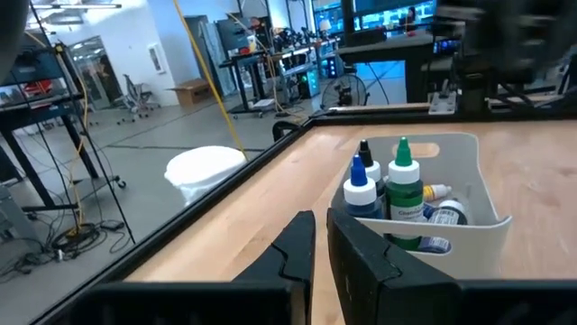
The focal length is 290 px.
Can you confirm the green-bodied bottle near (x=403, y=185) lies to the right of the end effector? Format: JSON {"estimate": true}
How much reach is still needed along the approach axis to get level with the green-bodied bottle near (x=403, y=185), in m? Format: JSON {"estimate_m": 0.145}
